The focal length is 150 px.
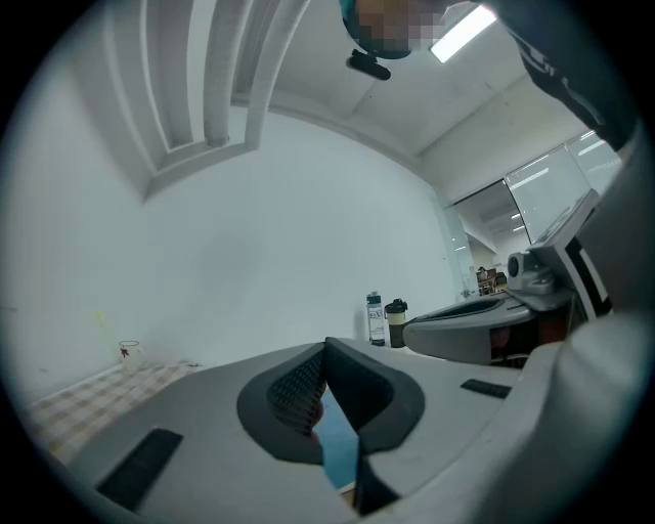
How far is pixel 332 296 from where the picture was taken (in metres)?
0.75

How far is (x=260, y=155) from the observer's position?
77.5 cm

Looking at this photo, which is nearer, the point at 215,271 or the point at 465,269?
the point at 215,271

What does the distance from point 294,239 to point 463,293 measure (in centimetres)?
186.4

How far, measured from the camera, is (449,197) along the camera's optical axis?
6.888 ft

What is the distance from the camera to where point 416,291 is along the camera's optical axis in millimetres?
1060

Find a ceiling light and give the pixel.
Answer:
[461,34]

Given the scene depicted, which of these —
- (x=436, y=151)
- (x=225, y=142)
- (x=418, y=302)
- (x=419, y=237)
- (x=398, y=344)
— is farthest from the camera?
(x=436, y=151)

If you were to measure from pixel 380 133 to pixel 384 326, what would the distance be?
2643mm

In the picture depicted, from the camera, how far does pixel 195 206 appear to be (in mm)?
561

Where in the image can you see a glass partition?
[543,194]

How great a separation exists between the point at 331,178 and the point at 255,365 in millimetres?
1092

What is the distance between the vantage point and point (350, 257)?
863 millimetres

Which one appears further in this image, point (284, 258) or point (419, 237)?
point (419, 237)

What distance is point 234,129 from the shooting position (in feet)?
2.42

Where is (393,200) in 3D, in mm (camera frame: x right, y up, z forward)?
(579, 537, 1243)

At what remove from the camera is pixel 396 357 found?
6.5 centimetres

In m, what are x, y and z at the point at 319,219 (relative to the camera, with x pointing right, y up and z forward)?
(-0.043, 0.230, 0.836)

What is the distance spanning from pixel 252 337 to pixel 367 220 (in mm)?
942
